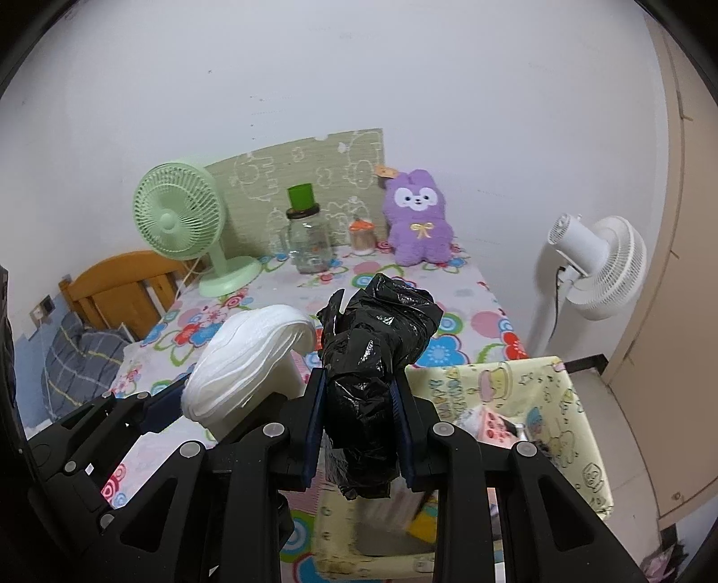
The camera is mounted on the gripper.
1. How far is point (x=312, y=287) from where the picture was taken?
54.5 centimetres.
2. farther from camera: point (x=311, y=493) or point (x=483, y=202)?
Point (x=483, y=202).
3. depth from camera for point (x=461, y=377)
21.3 centimetres.
